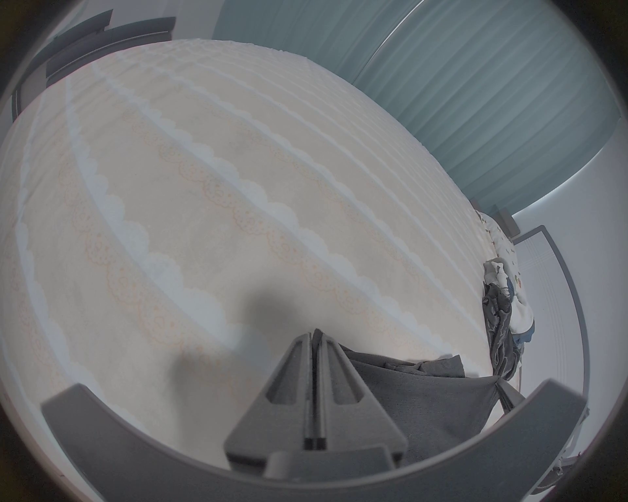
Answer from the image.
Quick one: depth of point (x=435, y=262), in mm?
It's 205 mm away.
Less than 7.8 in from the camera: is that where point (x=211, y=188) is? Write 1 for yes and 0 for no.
1
